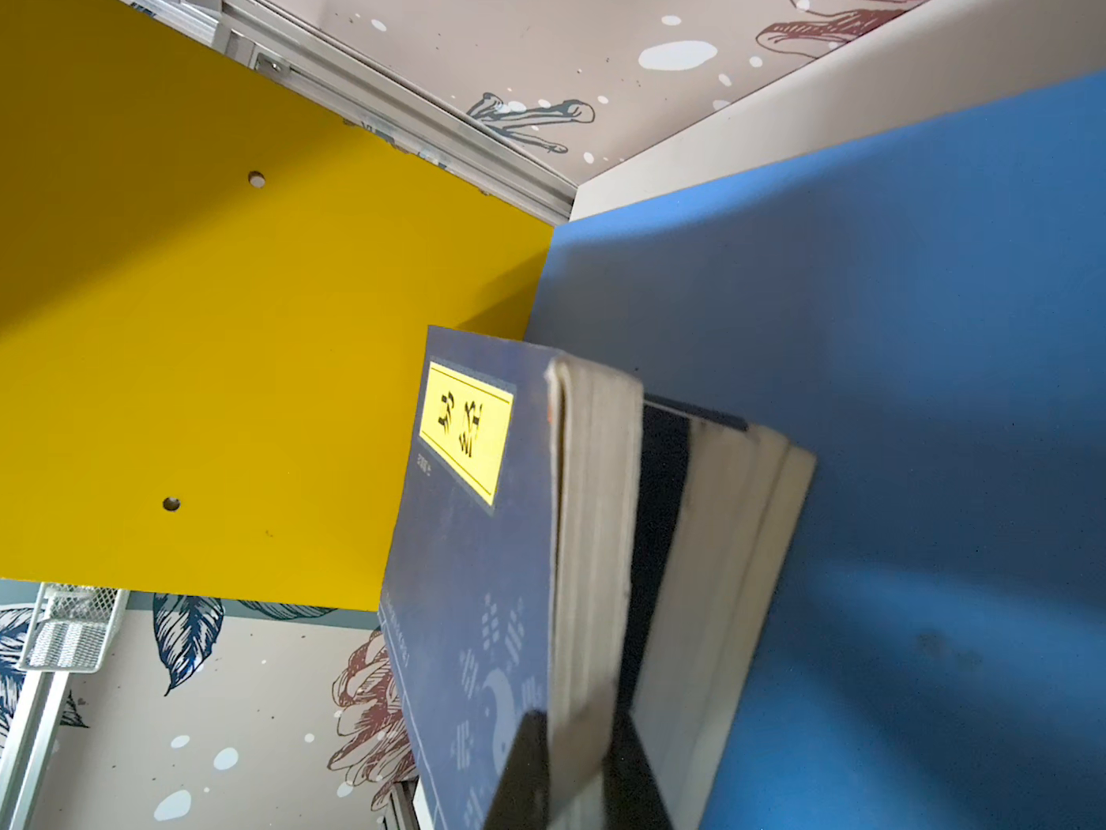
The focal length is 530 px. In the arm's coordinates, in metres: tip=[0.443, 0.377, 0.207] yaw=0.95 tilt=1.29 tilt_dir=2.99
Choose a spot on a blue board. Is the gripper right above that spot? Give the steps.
Blue board: at (1018, 301)
Going straight down, the gripper lands at: (694, 740)
Offset right in the picture ≈ 0.076 m
Offset up in the picture ≈ 0.058 m
Picture right, in the arm's axes = (cos(yaw), sin(yaw)) = (cos(0.95), sin(0.95)) = (0.582, 0.813)
Picture up, in the arm's axes = (-sin(yaw), cos(yaw)) = (-0.813, 0.582)
Move = offset right * picture right + offset up * picture up = 0.076 * (0.582, 0.813) + 0.058 * (-0.813, 0.582) = (-0.003, 0.096) m
New position = tip + move = (0.443, 0.377) + (-0.003, 0.096) = (0.440, 0.473) m
Length of the move = sqrt((-0.003)^2 + 0.096^2) = 0.096 m
Lined up (within 0.02 m)? 0.096 >= 0.02, so no
